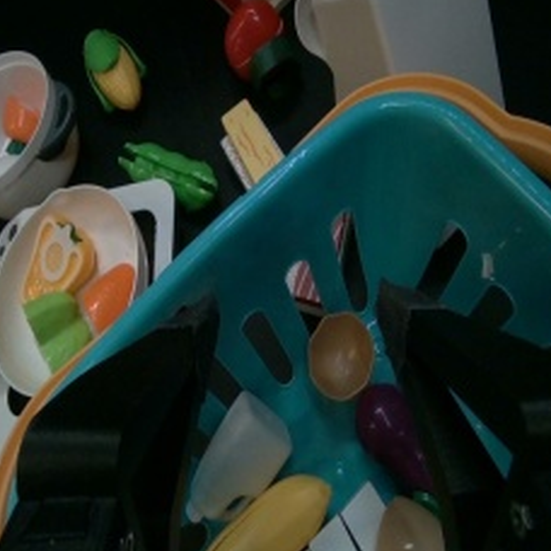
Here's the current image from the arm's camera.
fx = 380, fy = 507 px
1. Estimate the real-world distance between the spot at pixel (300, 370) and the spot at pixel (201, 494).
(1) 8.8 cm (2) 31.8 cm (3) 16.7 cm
1
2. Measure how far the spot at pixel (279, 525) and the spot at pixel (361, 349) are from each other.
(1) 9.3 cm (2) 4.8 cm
1
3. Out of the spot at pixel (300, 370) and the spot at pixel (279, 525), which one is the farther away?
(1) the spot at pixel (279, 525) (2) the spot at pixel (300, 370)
2
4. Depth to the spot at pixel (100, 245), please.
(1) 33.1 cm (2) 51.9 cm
1
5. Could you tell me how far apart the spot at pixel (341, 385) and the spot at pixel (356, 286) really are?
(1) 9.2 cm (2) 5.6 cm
2
